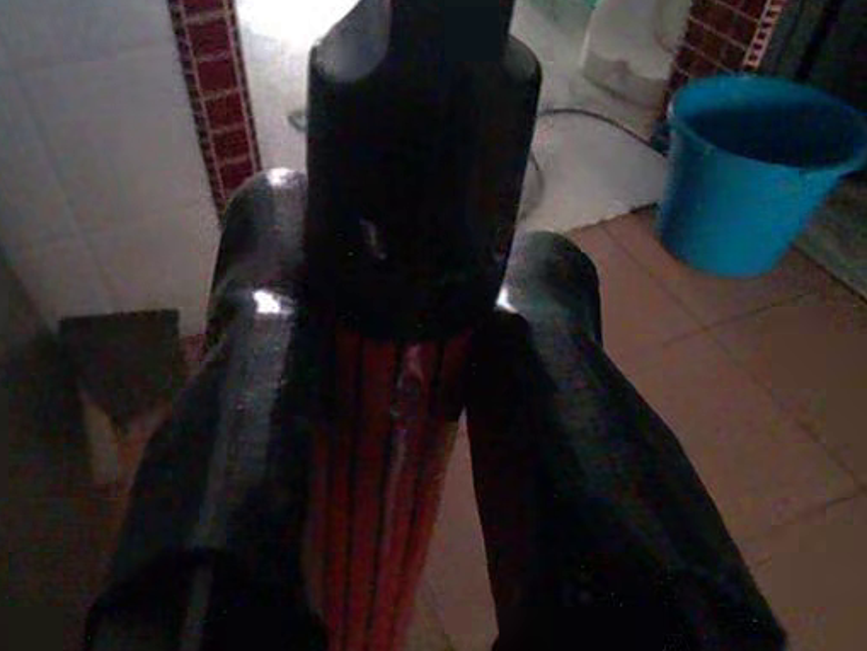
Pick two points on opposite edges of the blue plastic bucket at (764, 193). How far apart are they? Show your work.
True size ≈ 32.0 cm
Edges: (756, 273), (776, 78)
Size in pixels = √((776 - 756)² + (273 - 78)²) = 196 px
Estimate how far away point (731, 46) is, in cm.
119.4
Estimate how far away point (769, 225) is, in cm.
104.1
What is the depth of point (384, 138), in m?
0.062
